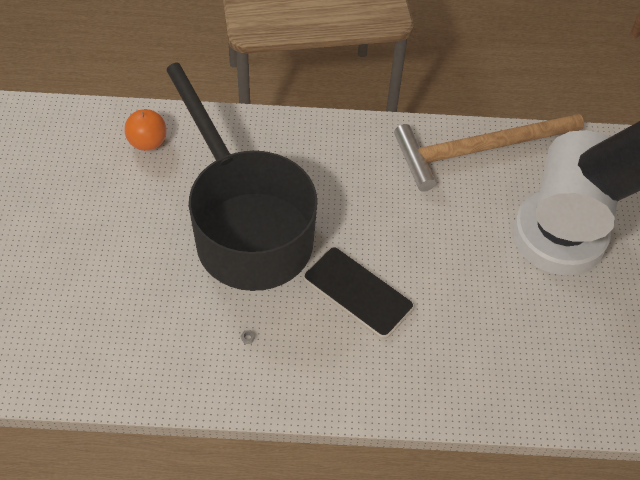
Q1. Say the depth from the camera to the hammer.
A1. It's 4.6ft away.

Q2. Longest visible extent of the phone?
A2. Best guess, 0.5ft.

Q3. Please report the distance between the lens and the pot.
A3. 4.5ft.

